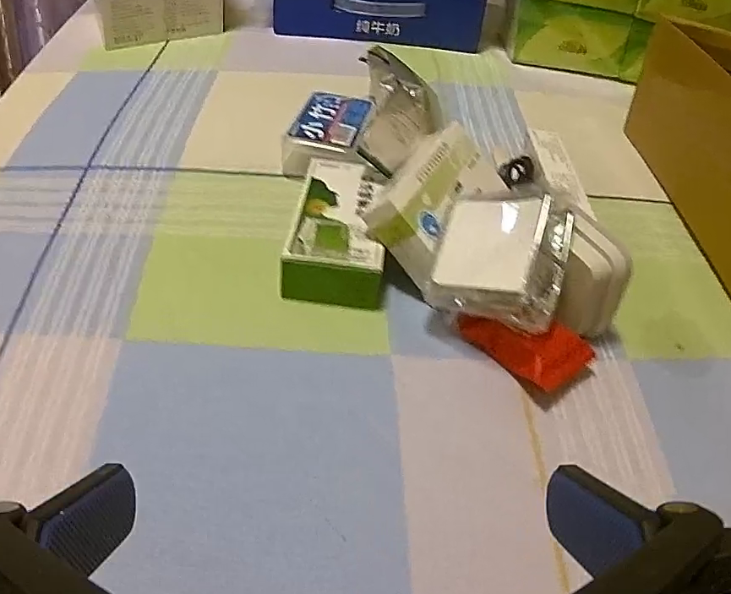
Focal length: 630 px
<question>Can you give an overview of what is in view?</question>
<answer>A cloth-covered table holds a jumbled pile of small boxes and packets in the middle. More cartons stand along the far edge and a brown cardboard box is at the right. Two dark gripper fingers reach in from the bottom corners.</answer>
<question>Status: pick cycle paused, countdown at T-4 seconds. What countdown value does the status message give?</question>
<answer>The countdown is at T-4 seconds.</answer>
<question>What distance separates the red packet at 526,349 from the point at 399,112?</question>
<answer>About 0.190m.</answer>
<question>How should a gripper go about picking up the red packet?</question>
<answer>Pinch its exposed end gently and draw it out slowly, since other items are resting against it.</answer>
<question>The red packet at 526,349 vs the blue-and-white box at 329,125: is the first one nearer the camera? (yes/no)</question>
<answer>Yes.</answer>
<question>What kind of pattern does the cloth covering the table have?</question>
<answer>It has a pastel check pattern of coloured blocks crossed by lines and stripes.</answer>
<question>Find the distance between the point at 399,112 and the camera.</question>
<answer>About 0.417m.</answer>
